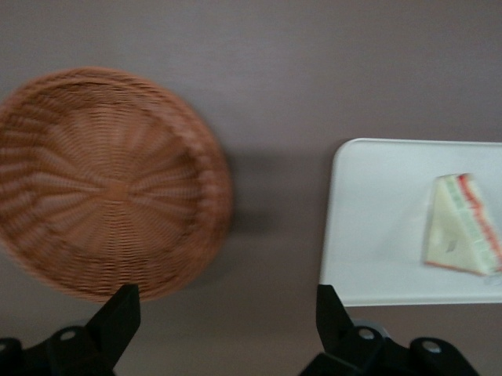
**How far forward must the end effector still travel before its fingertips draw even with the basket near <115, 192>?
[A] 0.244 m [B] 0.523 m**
A

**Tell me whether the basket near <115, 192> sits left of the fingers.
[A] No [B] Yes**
B

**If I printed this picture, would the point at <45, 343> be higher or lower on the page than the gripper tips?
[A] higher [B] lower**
B

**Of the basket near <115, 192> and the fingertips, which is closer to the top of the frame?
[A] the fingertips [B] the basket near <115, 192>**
B

